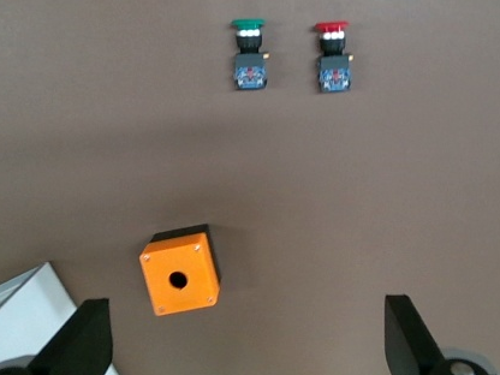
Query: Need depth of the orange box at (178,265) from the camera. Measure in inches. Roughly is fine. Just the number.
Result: 21
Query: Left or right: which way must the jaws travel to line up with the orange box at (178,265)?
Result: left
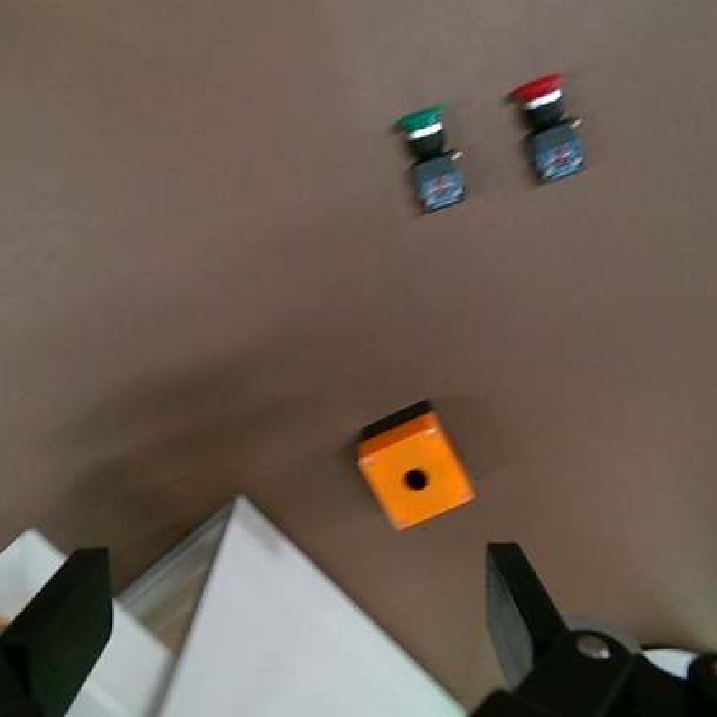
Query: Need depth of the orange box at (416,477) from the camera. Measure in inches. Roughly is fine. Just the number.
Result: 22
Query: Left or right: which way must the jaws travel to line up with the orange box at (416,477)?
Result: right
